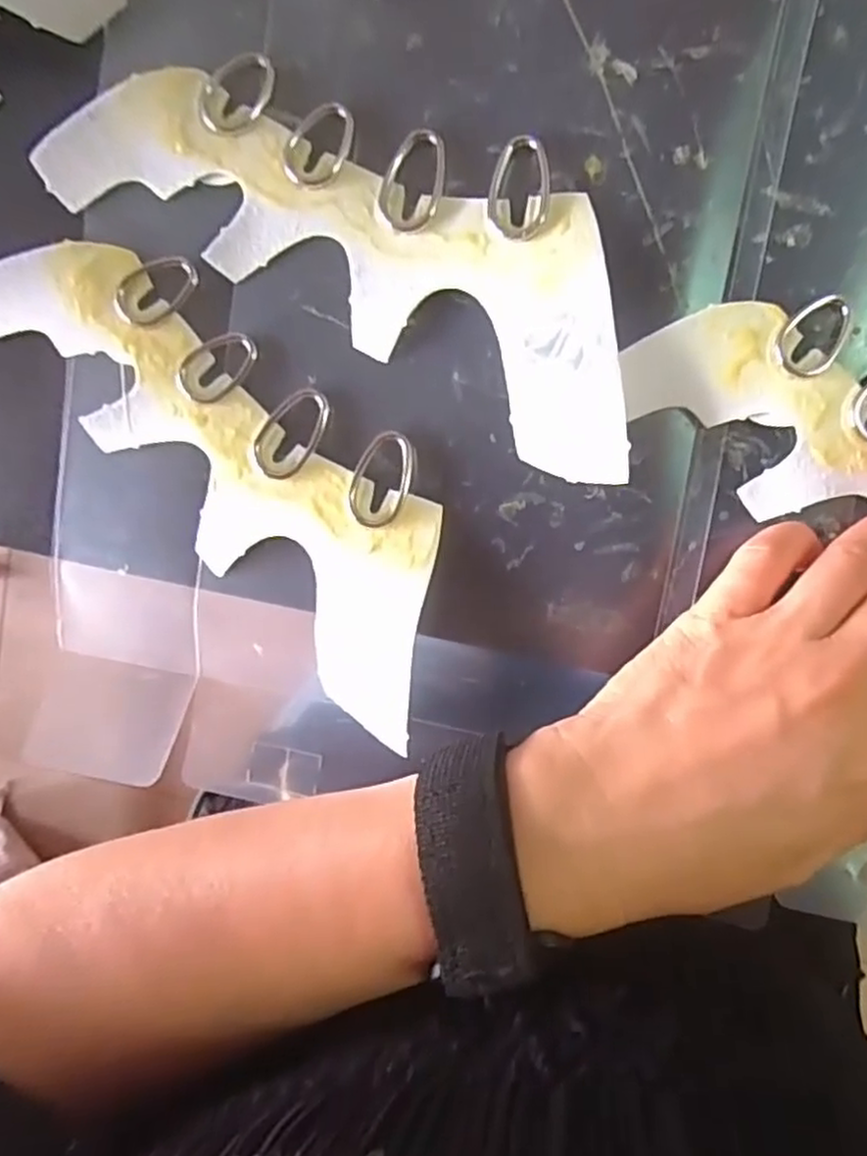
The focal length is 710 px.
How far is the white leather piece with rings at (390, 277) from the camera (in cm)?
23.3
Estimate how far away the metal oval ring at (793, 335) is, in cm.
22.6
